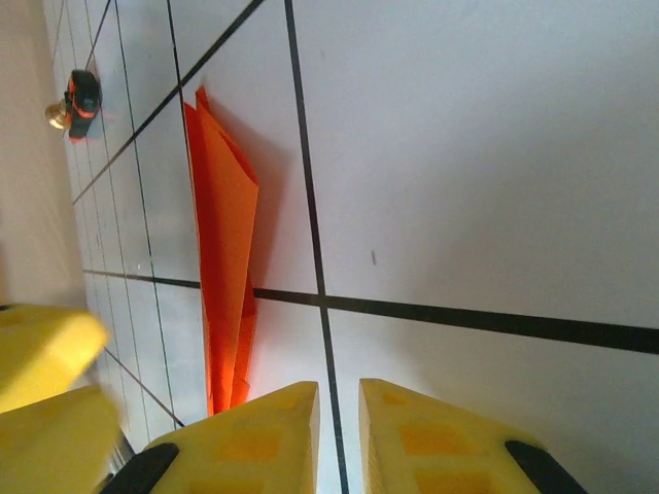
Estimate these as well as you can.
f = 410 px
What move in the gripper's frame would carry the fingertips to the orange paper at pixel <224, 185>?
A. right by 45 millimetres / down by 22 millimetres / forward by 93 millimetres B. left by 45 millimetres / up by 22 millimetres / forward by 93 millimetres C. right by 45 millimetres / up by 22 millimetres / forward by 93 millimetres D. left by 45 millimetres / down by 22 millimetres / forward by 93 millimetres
B
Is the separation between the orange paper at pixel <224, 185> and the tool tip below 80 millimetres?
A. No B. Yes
A
